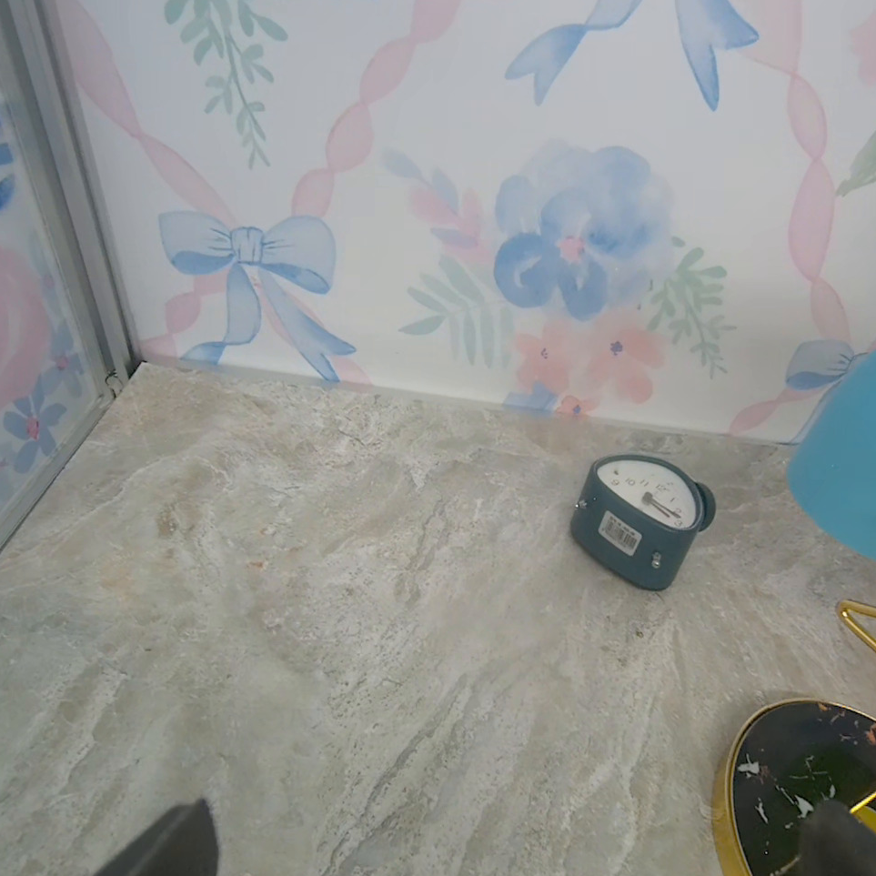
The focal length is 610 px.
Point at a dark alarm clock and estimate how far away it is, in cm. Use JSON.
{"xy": [644, 510], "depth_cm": 41.5}
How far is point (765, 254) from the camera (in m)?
0.523
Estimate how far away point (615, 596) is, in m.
0.437
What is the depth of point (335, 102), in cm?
45.0
